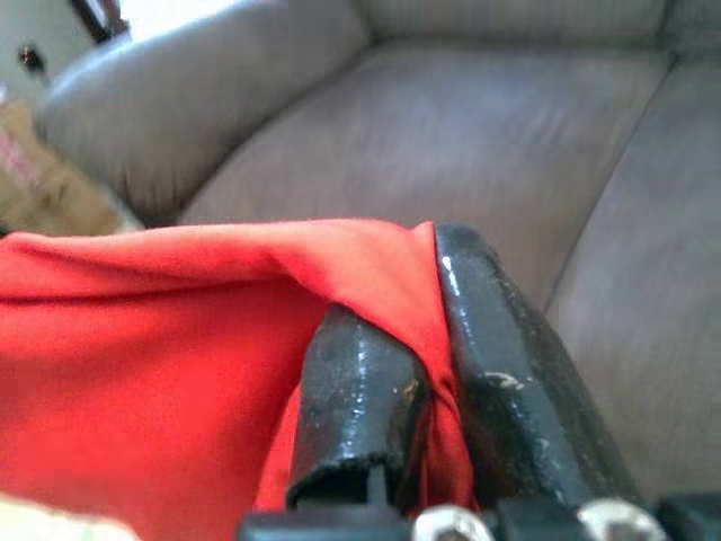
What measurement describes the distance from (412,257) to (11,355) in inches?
4.31

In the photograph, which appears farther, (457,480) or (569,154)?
(569,154)

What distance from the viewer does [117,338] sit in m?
0.107

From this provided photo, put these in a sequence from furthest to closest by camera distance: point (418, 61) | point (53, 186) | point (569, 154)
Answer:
point (53, 186) → point (418, 61) → point (569, 154)

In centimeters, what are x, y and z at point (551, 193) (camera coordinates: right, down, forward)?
(19.1, -6.7, 45.4)

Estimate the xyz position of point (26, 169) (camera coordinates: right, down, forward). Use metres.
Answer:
(-0.868, -0.235, 1.179)

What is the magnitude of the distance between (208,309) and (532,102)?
56.1 cm

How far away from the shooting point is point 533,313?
6.3cm

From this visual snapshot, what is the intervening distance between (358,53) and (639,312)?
26.87 inches

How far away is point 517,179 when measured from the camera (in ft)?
1.537

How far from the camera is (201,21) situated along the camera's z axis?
723 millimetres

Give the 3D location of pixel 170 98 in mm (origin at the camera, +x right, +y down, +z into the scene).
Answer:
(-254, -217, 609)

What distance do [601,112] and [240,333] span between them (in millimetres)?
564

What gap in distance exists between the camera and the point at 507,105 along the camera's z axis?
0.560 meters

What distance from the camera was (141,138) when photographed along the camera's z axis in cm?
58.2

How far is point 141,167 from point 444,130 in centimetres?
38.5

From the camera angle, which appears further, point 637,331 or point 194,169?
point 194,169

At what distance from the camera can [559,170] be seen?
470mm

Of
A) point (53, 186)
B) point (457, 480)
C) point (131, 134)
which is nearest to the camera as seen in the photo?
point (457, 480)

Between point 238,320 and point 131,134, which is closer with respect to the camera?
point 238,320

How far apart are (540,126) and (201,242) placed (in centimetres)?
51.8

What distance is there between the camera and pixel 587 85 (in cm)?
57.6

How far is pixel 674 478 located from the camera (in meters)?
0.333
